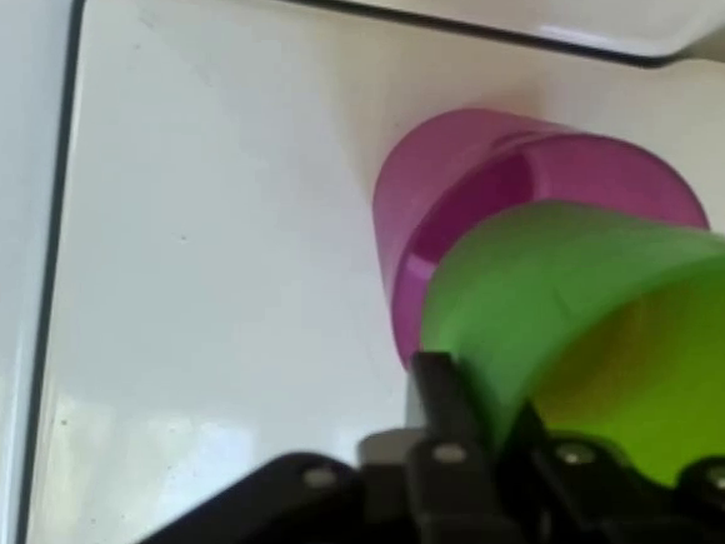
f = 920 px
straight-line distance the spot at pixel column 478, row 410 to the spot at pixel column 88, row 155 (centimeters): 17.2
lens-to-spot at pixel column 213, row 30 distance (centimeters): 26.3
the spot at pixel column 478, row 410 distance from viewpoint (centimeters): 14.7
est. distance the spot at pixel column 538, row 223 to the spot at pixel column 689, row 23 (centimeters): 13.4
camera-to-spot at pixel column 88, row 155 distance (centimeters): 27.4
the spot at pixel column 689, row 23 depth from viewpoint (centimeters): 28.8
